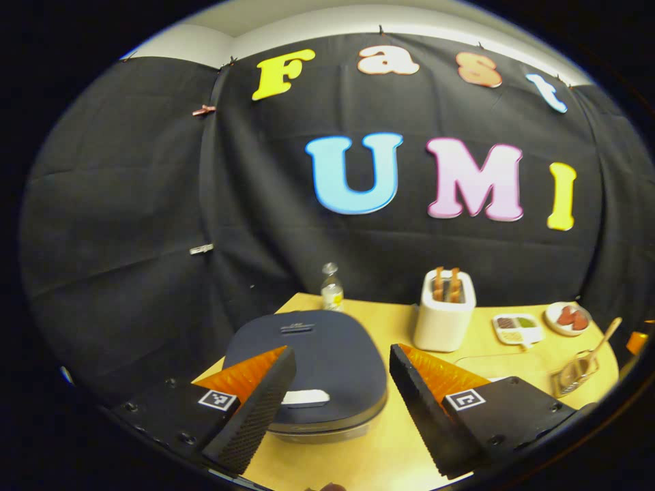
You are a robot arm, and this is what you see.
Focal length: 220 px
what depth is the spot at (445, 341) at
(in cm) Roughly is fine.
40 cm.
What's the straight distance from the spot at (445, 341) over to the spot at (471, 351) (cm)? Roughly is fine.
10 cm.
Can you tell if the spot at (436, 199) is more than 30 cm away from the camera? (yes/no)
Yes.
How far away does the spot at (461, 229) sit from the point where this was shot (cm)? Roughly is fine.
60 cm.
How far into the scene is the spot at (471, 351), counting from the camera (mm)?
394 mm.
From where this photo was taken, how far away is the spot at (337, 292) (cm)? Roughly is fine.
61 cm.
